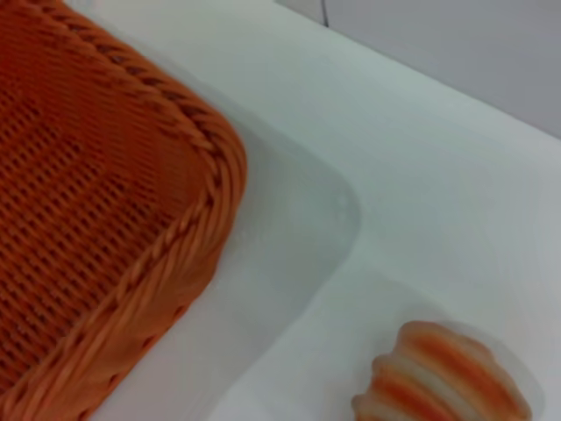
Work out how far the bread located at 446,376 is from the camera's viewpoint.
0.200m
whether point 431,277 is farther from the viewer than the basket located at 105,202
No
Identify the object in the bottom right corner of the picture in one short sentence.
It is a striped, bread-like item with brown and cream ridges.
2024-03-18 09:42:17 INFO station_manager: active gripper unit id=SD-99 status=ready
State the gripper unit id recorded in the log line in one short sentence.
The gripper unit id is SD-99.
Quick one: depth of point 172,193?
0.265m
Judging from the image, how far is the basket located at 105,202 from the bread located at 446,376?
0.200m
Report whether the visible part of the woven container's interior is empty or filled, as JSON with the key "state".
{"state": "empty"}
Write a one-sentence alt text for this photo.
An orange woven basket and a striped bread-like item sit on a white surface.
